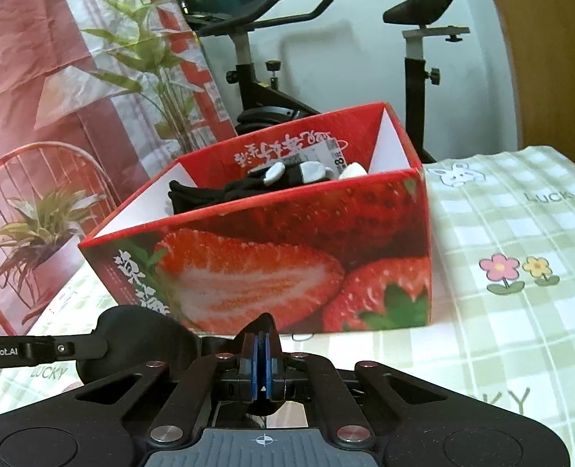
<question>Measure the spot at (312, 212) to the spot at (23, 235), straight line. Measure in millimetres. Leave out the unit.</question>
<answer>652</answer>
<question>When you look at this photo, can you tell me which of the two, the spot at (391, 207) or the spot at (206, 259), is positioned farther away from the camera that took it?</question>
<answer>spot at (206, 259)</answer>
<question>How far back from the lens is the spot at (422, 181)? Measure in millimetres. Leave out the unit.</question>
<answer>164</answer>
<question>Depth of the spot at (312, 212) from the viewer? Measure in millimetres. Leave out the unit.</question>
<answer>190</answer>
<question>What's the distance from my viewpoint to the spot at (388, 357)? Measure in millimetres. Leave out the unit.</question>
<answer>212</answer>
